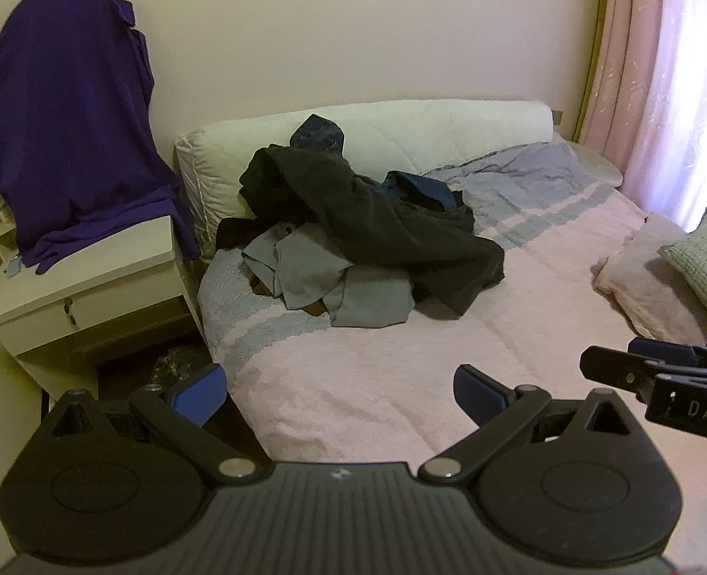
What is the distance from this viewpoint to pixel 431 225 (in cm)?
64.1

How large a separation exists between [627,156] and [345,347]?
190.1cm

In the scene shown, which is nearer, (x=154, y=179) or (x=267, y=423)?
(x=267, y=423)

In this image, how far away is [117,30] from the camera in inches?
20.21

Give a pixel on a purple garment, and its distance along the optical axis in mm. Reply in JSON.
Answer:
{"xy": [73, 125], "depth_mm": 564}

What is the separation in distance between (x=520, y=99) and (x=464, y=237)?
1168mm

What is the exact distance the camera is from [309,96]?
0.917m

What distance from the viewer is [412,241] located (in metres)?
0.604

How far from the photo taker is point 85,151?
24.41 inches

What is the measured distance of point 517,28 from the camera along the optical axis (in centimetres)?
106.0

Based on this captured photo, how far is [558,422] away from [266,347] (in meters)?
0.587

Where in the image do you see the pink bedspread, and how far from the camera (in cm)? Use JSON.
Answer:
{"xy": [397, 359], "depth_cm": 62.0}

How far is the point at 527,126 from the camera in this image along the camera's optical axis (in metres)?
1.204

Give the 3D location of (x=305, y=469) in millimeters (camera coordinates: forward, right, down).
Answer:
(61, -9, 35)

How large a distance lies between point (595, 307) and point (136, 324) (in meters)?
1.433

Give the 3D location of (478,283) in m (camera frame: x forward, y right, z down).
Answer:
(0.663, 0.246, -0.008)

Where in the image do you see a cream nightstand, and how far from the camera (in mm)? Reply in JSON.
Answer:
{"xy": [80, 286], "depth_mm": 581}

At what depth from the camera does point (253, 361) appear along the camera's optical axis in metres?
0.611

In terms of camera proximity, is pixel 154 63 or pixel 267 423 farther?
pixel 154 63

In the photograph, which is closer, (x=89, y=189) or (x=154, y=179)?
(x=89, y=189)
